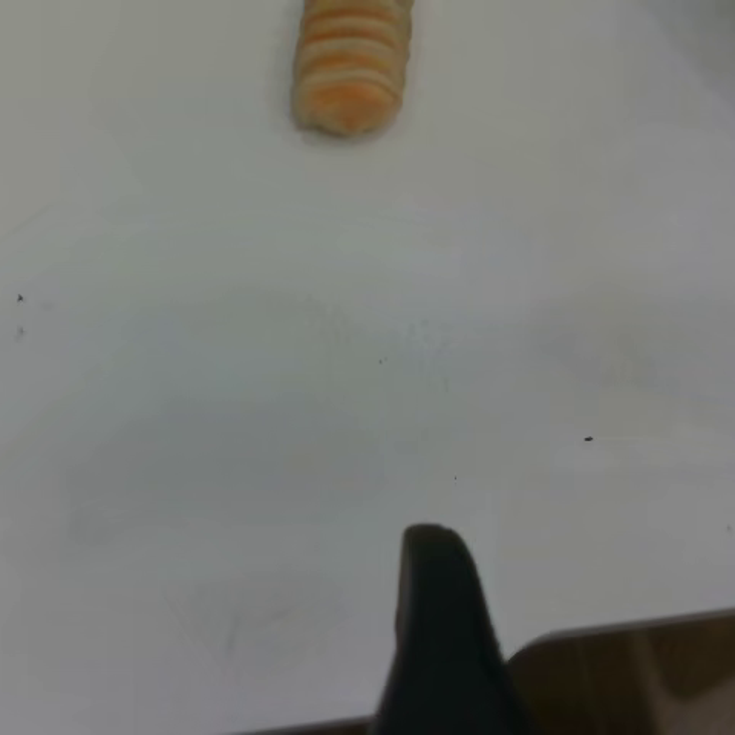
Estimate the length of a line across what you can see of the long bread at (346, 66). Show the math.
True size ≈ 6.4 cm
Edge pixels: (293, 63), (404, 70)
Size in pixels = √((404 − 293)² + (70 − 63)²) = 111 px
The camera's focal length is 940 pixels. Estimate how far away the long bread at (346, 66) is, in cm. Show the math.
Distance from the camera = focal length × true size ÷ size in pixels = 940 × 6.4 ÷ 111 = 54.2 cm
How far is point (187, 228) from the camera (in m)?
0.522
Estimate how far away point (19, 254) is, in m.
0.514
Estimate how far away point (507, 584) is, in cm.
43.4
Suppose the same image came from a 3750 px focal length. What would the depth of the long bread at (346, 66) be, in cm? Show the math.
Distance from the camera = focal length × true size ÷ size in pixels = 3750 × 6.4 ÷ 111 = 216.2 cm
